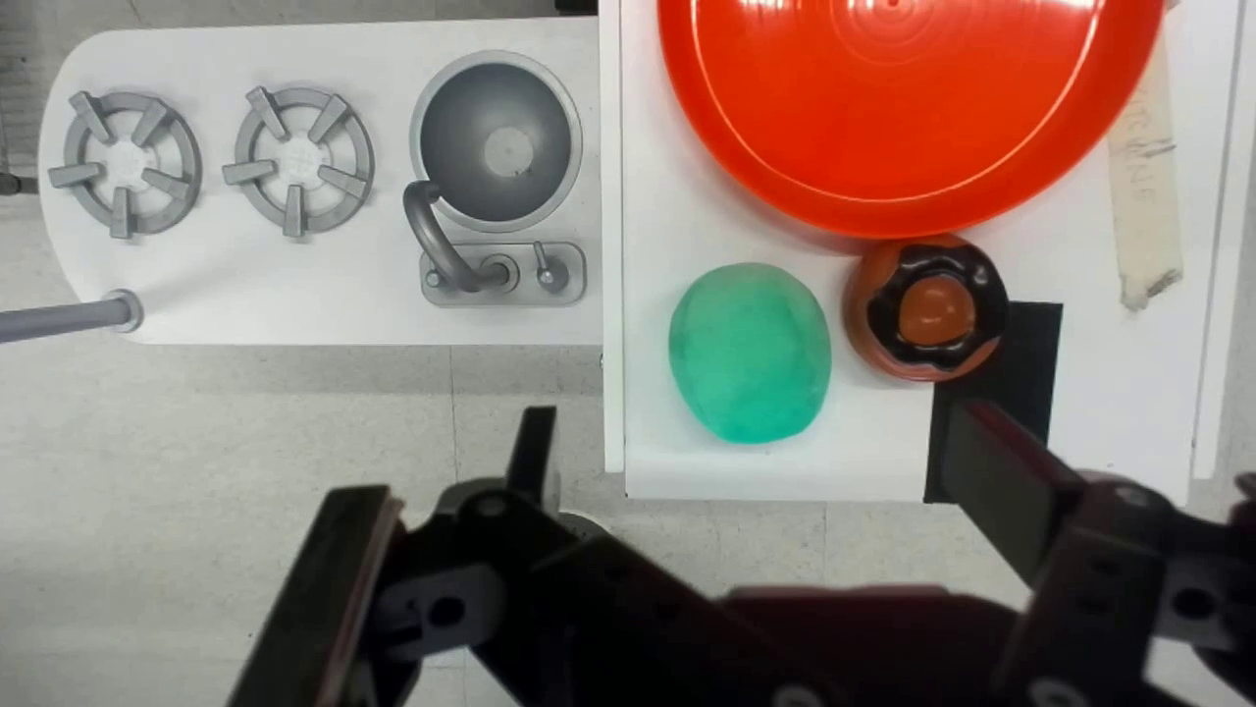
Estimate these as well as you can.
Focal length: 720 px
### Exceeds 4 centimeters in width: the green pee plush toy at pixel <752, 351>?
yes

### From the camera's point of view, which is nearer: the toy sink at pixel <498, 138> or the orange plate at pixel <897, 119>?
the orange plate

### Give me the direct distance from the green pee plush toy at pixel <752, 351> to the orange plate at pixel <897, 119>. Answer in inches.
4.6 inches

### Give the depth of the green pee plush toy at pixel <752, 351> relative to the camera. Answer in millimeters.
256 millimeters

